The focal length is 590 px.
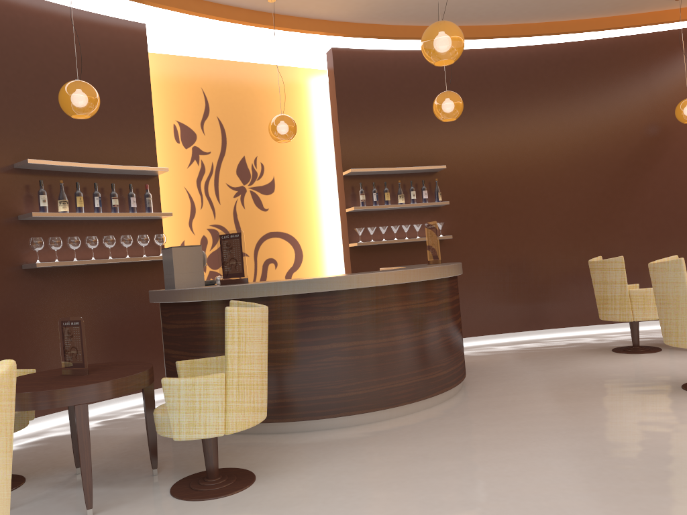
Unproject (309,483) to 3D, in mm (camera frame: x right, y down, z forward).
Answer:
(-186, 1242, 3273)

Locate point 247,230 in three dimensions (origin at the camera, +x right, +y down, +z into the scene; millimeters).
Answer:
(-1181, -336, 7347)

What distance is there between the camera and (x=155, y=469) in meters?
3.62

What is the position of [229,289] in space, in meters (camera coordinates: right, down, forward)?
(-0.82, 0.23, 4.29)

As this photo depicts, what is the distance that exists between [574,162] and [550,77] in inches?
45.4

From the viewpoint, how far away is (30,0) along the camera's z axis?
5298 mm

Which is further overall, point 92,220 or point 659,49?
point 659,49

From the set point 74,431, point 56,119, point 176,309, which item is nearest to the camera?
point 74,431

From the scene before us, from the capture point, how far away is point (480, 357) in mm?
6692

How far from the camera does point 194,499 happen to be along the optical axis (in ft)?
10.4

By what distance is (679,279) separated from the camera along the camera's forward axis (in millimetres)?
4302

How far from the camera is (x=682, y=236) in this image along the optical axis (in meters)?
7.61

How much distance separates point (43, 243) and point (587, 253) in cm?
630

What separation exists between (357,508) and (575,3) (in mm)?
6462

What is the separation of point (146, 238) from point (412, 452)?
3433 mm

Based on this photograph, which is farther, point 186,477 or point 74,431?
point 74,431

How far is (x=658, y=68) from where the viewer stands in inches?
301

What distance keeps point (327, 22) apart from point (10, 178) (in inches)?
150

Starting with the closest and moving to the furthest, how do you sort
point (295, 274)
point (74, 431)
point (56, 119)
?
point (74, 431)
point (56, 119)
point (295, 274)

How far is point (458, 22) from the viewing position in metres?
7.28

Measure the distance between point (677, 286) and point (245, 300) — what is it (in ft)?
10.3

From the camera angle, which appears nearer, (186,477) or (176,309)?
(186,477)

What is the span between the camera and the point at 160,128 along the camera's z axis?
6.88m
